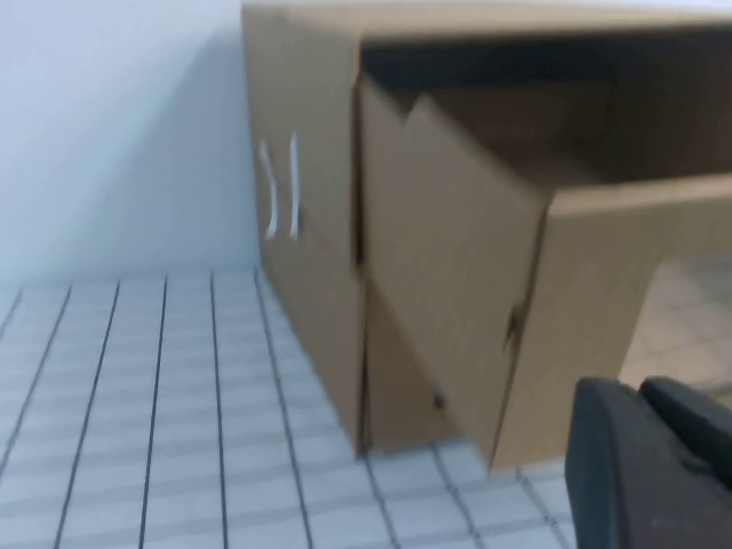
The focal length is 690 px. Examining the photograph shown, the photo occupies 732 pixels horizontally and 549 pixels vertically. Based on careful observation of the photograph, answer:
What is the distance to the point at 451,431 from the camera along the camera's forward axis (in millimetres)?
435

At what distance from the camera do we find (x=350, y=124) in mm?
352

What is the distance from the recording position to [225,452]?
1.449 feet

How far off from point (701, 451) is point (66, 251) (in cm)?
65.3

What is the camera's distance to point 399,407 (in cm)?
41.2

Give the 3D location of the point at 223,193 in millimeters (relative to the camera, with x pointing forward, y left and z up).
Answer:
(664, 138, 83)

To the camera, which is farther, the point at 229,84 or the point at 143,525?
the point at 229,84

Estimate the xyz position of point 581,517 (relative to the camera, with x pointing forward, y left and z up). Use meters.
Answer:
(0.109, -0.033, -0.037)

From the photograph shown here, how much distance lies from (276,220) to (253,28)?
0.149 meters

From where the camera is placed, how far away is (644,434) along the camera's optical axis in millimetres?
95

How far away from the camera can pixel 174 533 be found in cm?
37.8

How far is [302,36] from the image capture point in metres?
0.410

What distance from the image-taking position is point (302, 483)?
1.353 ft

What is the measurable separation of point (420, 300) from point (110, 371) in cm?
31.8

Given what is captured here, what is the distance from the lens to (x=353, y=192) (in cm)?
37.0

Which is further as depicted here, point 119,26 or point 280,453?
point 119,26

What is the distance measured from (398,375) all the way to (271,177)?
0.223 meters

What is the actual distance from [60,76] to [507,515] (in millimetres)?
496

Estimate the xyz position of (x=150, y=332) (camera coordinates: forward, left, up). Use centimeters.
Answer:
(59.7, 18.6, -4.4)

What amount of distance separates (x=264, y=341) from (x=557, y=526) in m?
0.284

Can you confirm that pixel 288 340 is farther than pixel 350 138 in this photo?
Yes
